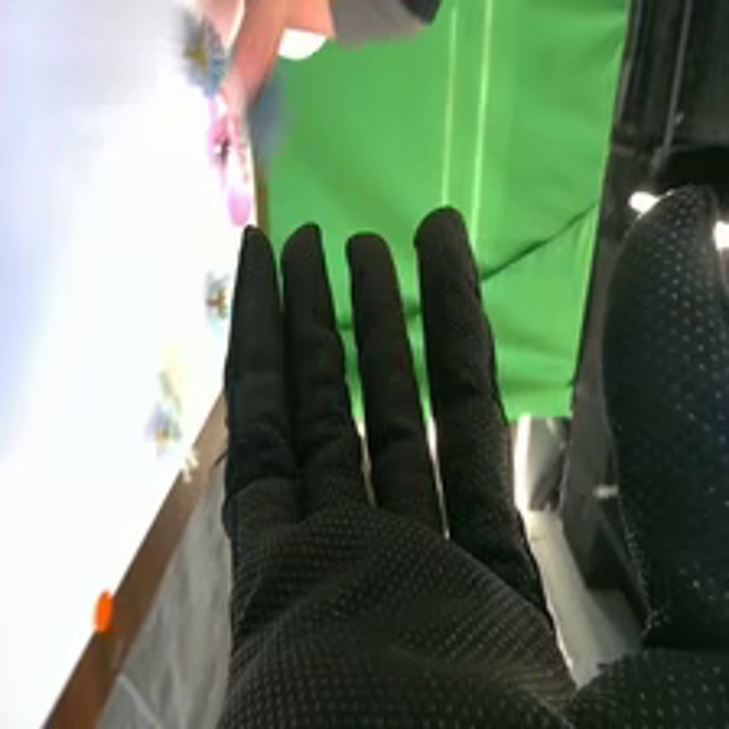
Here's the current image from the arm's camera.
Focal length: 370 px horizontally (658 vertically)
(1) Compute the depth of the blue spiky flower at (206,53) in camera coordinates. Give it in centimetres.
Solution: about 28 centimetres
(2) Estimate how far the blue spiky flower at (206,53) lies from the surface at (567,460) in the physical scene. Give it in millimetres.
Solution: about 2683 millimetres
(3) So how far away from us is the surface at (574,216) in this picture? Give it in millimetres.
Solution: about 1223 millimetres
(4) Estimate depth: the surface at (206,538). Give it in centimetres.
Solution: about 158 centimetres
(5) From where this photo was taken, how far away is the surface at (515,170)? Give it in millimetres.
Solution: about 1222 millimetres
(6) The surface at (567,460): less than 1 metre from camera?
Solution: nope
